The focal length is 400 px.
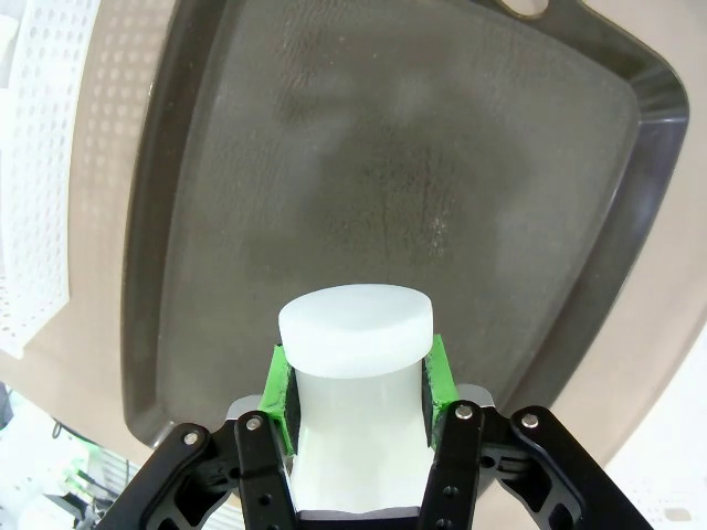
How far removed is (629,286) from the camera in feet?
0.74

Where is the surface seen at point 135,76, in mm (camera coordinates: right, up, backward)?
(-136, 123, -201)

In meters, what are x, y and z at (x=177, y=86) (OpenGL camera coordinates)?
(-0.096, 0.103, -0.187)

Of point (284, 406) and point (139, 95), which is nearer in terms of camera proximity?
point (284, 406)

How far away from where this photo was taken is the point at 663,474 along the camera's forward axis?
29.1cm

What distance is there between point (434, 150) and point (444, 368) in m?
0.12

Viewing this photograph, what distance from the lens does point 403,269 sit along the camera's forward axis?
0.765 ft

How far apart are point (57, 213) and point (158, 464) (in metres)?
0.23

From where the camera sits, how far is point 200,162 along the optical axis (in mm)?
217

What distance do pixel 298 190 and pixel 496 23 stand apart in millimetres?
145

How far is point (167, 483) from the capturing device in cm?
8.1

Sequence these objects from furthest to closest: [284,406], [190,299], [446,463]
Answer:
1. [190,299]
2. [284,406]
3. [446,463]

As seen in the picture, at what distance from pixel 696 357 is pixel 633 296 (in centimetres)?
10.5

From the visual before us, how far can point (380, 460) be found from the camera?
12.9 centimetres

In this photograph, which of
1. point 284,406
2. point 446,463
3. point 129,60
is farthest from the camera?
point 129,60

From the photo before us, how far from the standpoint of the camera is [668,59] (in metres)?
0.17

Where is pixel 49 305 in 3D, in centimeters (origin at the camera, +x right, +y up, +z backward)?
(-22.9, -2.2, -24.0)

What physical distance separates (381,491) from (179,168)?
0.20 metres

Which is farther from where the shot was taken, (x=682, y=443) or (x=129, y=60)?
(x=682, y=443)

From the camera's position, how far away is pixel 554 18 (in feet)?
0.53

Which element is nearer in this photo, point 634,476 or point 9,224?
point 9,224

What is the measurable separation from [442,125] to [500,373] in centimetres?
16.6

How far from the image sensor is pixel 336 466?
13.0cm
